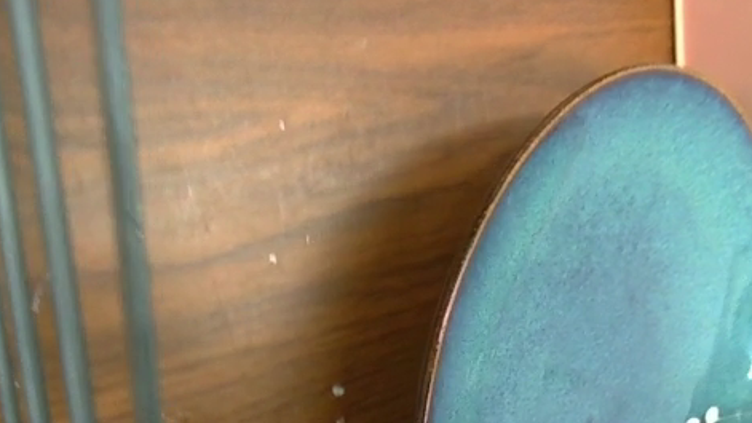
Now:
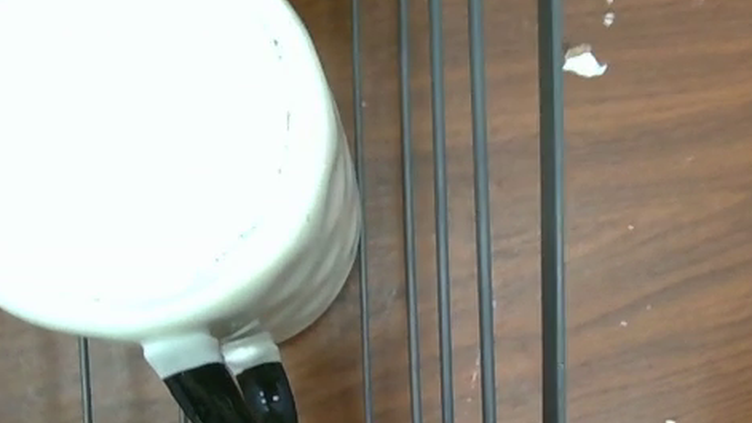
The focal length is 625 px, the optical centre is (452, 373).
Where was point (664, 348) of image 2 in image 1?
[330, 295]
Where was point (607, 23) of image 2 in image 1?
out of view
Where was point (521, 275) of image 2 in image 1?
[108, 177]
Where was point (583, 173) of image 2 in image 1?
[209, 34]
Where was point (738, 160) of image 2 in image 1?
[425, 57]
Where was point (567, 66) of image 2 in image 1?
out of view
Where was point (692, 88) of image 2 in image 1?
out of view
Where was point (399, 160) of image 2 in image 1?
out of view
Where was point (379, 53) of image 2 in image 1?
out of view
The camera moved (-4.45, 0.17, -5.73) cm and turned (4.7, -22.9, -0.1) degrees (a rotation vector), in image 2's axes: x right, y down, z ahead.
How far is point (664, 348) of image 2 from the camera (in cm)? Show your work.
Match in image 1: (330, 295)
Lens distortion: small
With the camera's turn undone = (330, 295) rotated by (-4.7, 22.9, 0.1) degrees = (583, 347)
Parallax in x = 583 - 664 = -81 px
Pixels from centre = 583 - 452 = 131 px
Depth = (focal length × move right - pixels from centre × move ahead) / parallax = (625 × (-4.45) - 131 × (-5.73)) / (-81) = (-2781.25 - (-750.63)) / (-81) = -2030.62 / (-81) = 25.1 cm
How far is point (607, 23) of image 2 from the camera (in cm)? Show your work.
Match in image 1: out of view, so can't triangulate
Depth ≈ 23.6 cm
